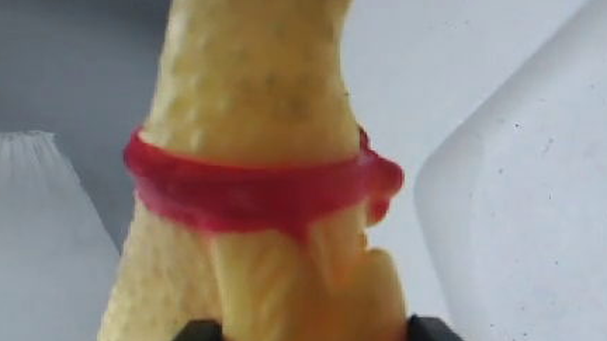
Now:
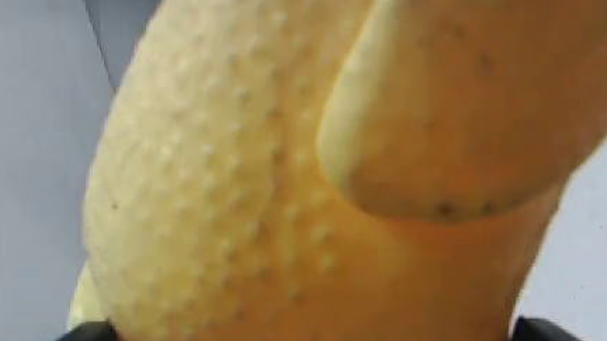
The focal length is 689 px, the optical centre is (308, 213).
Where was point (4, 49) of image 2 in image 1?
[43, 297]
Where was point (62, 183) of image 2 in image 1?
out of view
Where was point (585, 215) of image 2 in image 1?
out of view
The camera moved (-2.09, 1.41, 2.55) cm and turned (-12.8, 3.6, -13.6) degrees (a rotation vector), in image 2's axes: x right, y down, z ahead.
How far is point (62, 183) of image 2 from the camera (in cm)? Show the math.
Same point in image 1: out of view, so can't triangulate
Depth ≈ 66.2 cm
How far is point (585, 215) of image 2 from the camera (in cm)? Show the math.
Same point in image 1: out of view, so can't triangulate
Depth ≈ 33.8 cm
